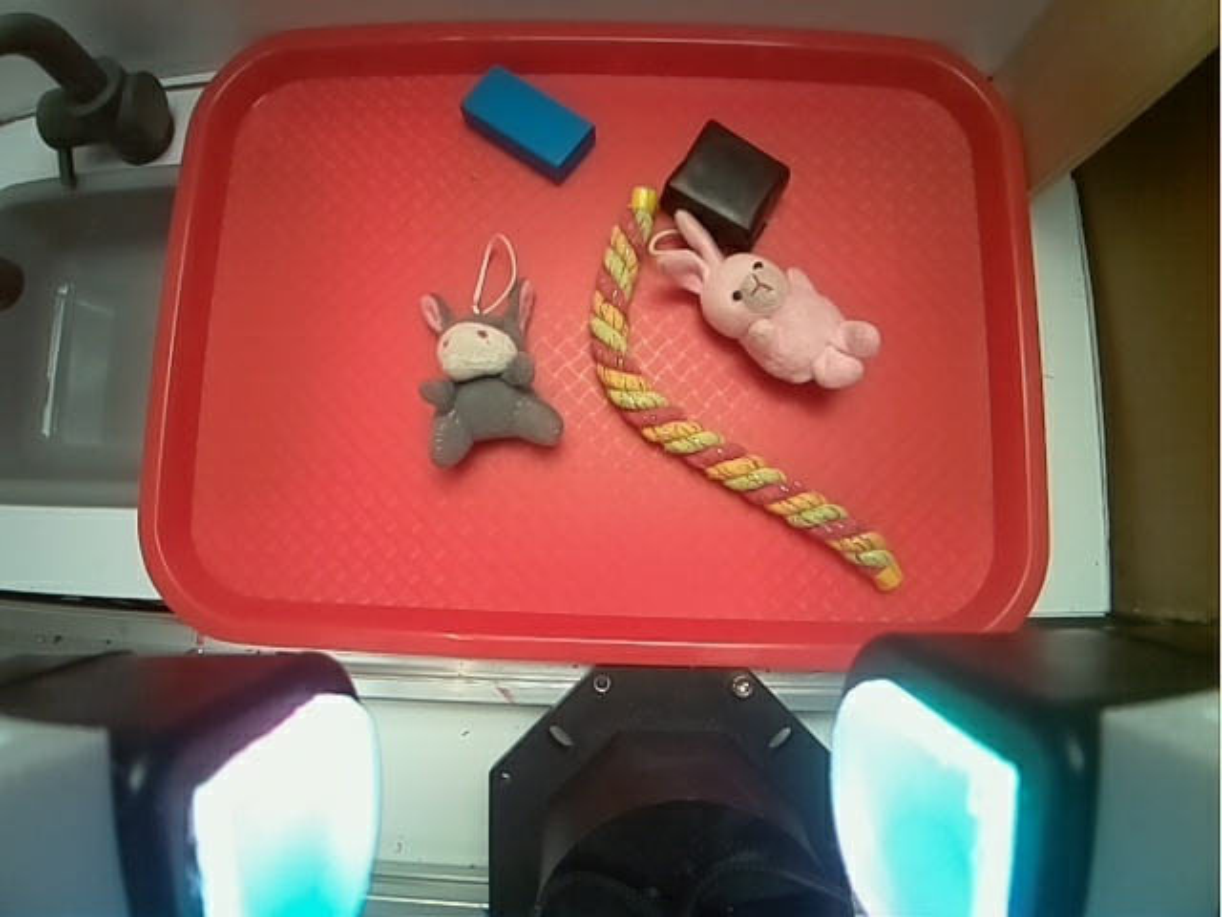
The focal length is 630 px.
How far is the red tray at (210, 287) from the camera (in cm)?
29.1
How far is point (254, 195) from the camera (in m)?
0.305
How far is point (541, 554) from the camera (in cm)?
28.4
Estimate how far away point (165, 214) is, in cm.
30.8
